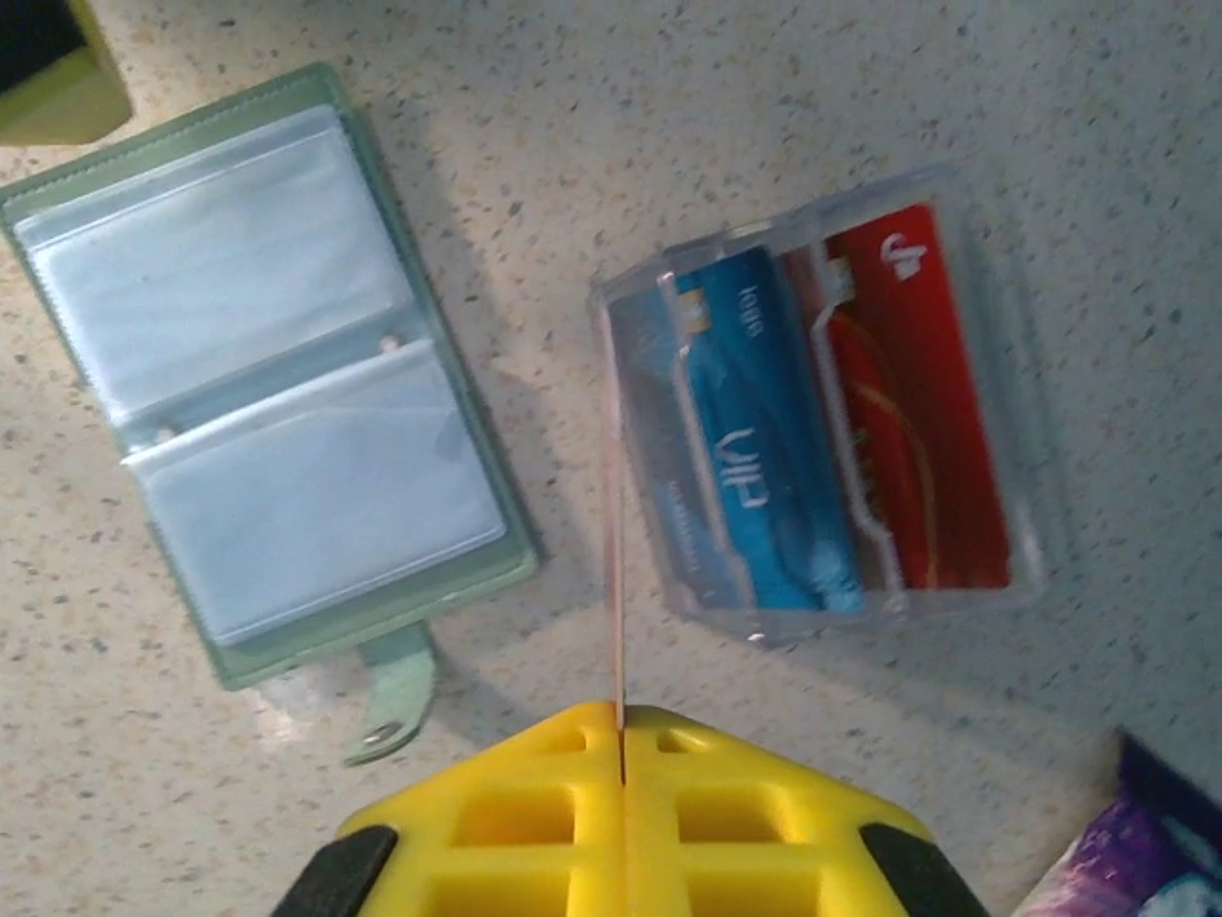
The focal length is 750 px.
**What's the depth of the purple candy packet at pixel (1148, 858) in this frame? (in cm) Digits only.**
22.4

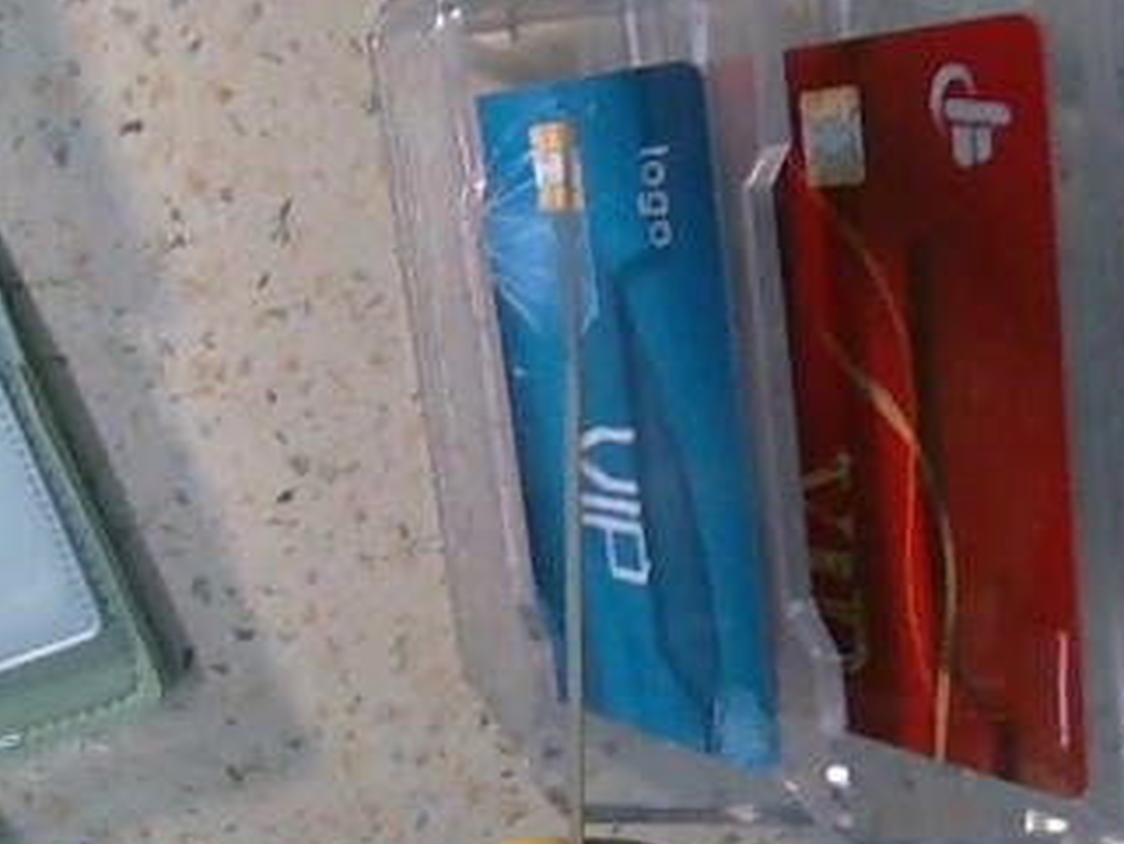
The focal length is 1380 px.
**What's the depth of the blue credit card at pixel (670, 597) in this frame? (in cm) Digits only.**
17.1

